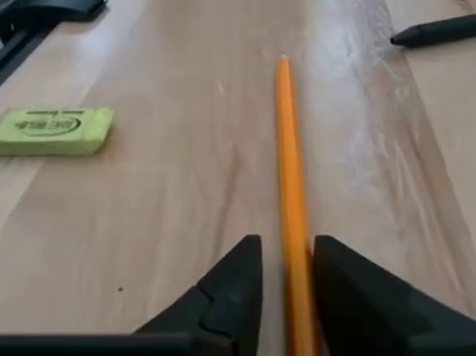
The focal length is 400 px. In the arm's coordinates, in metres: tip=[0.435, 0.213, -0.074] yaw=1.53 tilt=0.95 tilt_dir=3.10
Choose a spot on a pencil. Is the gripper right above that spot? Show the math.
Pencil: at (290, 207)
Spot straight below the gripper: (286, 252)
Offset right in the image ≈ 0.002 m
Offset up in the image ≈ 0.015 m
Image right, in the arm's axes = (cos(yaw), sin(yaw)) = (cos(1.53), sin(1.53)) = (0.041, 0.999)
Image up, in the arm's axes = (-sin(yaw), cos(yaw)) = (-0.999, 0.041)
Move = offset right · image right + offset up · image up = 0.002 · (0.041, 0.999) + 0.015 · (-0.999, 0.041) = (-0.015, 0.003) m
Goal = tip + move = (0.435, 0.213) + (-0.015, 0.003) = (0.420, 0.216) m
Length of the move = √((-0.015)² + 0.003²) = 0.015 m
Lined up (within 0.02 m)? 0.015 < 0.02, so yes
